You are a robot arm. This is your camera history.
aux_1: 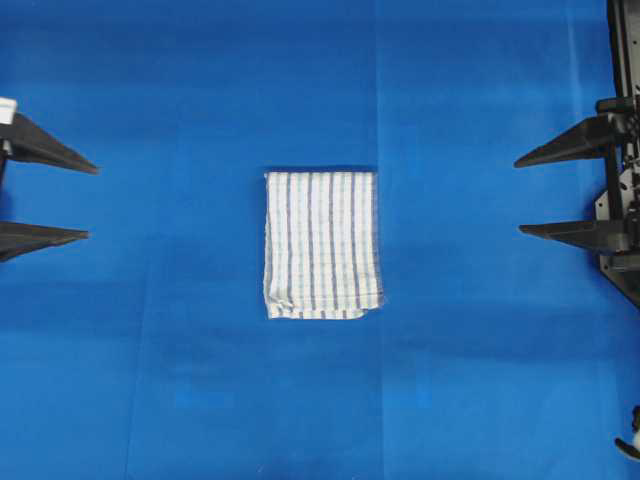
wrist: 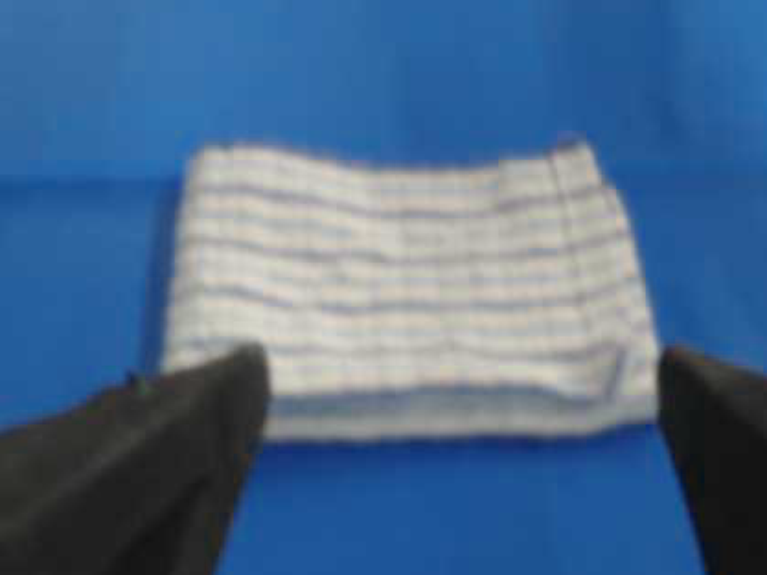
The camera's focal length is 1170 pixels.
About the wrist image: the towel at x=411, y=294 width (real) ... 192 mm
